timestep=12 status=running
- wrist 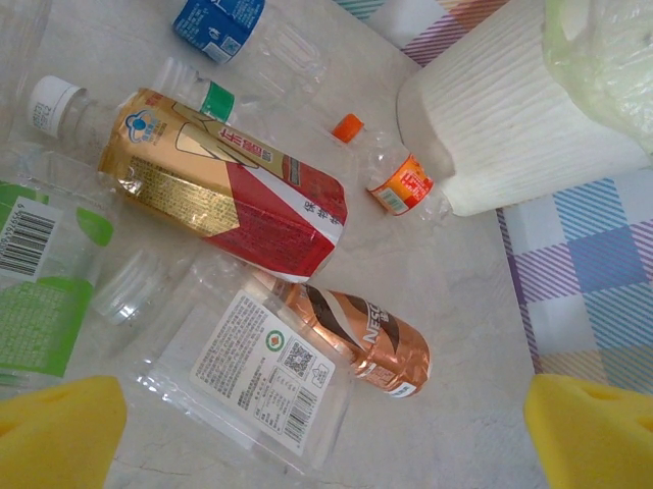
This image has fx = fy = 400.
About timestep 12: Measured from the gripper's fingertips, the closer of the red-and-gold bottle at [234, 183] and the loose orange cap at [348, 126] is the red-and-gold bottle.
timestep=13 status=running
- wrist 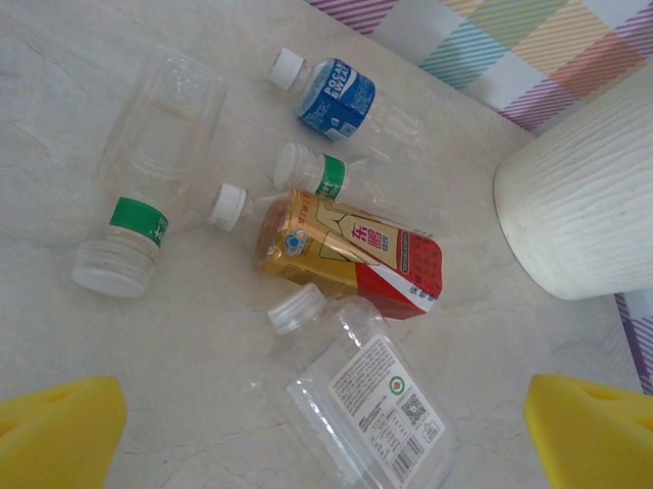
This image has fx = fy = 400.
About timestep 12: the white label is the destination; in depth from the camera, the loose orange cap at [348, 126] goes closer
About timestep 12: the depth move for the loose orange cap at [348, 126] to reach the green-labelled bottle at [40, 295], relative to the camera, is closer
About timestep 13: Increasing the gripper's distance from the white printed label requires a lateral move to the left.
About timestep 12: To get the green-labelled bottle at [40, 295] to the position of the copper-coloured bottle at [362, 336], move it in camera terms 14 cm right, 4 cm down and 13 cm forward.
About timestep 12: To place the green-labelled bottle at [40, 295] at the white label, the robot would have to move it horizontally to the right in the image.
